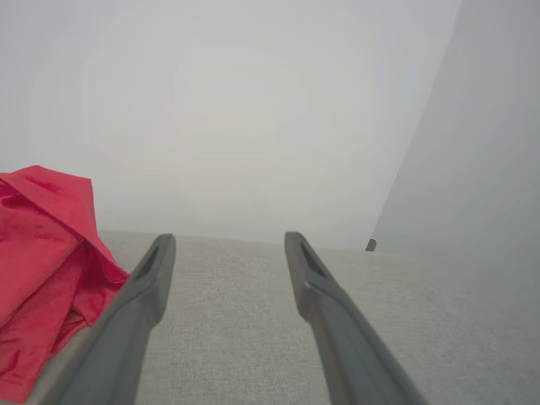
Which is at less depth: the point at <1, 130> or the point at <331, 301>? point at <331, 301>
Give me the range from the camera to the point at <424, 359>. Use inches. 11
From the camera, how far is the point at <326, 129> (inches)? 25
